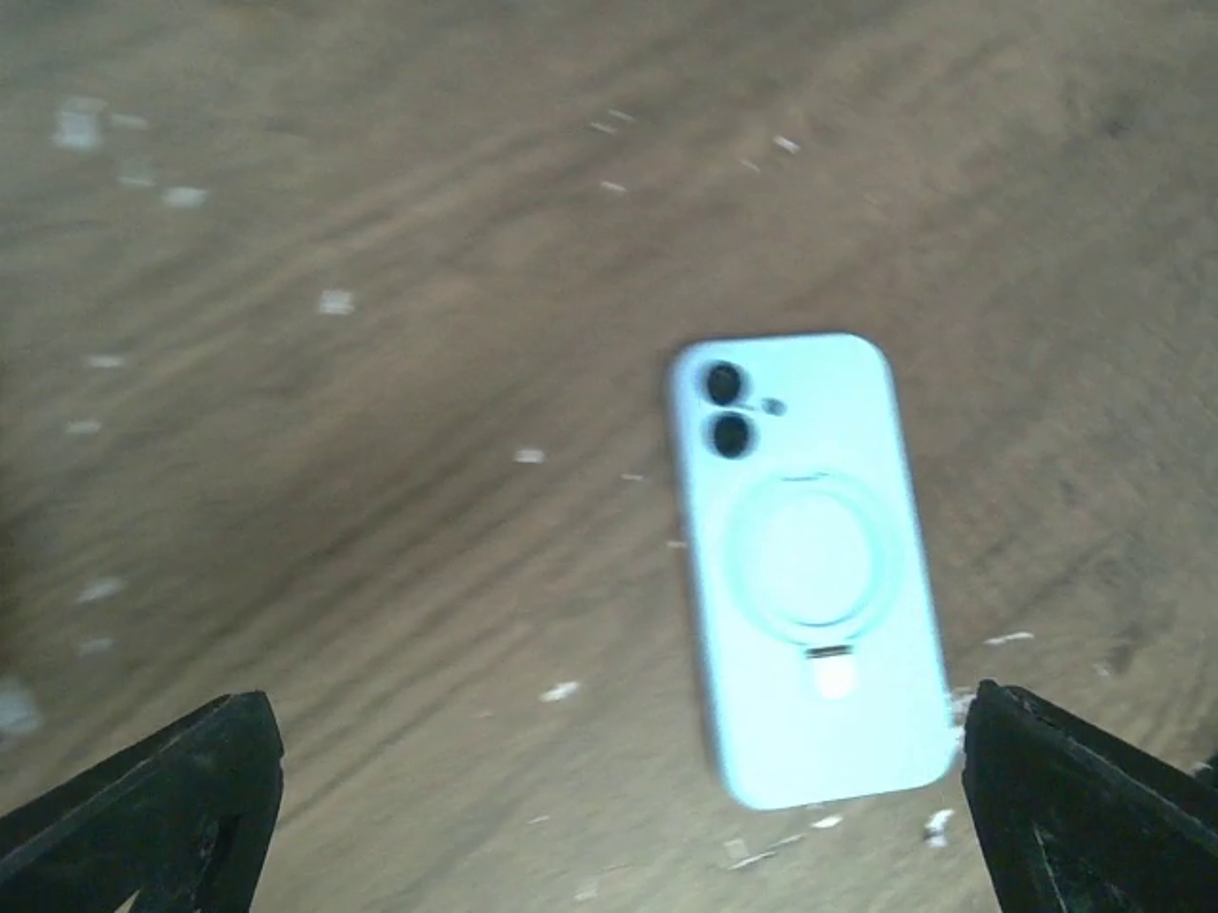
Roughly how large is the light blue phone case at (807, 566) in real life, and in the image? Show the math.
True size ≈ 15.2 cm
Edges: (772, 337), (843, 798)
Apparent size = sqrt((843 - 772)^2 + (798 - 337)^2) = 466 px
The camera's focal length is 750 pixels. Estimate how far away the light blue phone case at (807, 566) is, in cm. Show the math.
Depth = focal length * true size / apparent size = 750 * 15.2 / 466 = 24.5 cm
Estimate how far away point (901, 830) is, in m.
0.241
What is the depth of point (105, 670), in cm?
22.7
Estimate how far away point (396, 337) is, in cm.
25.6
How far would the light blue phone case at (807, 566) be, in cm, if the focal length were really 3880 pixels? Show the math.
Depth = focal length * true size / apparent size = 3880 * 15.2 / 466 = 126.6 cm
